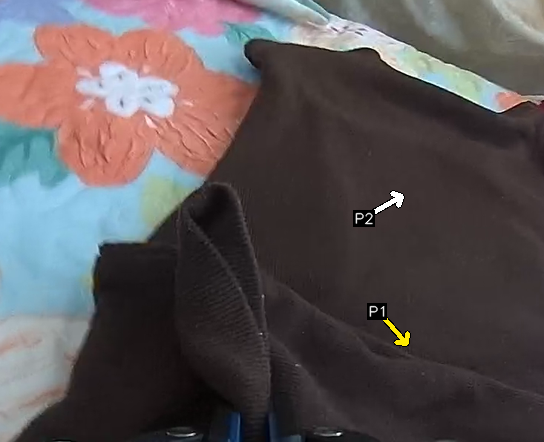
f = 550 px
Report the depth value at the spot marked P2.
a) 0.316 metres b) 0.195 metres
a) 0.316 metres
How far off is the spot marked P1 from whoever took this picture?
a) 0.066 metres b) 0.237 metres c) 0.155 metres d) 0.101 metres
b) 0.237 metres
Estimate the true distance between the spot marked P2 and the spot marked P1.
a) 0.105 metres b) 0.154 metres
a) 0.105 metres
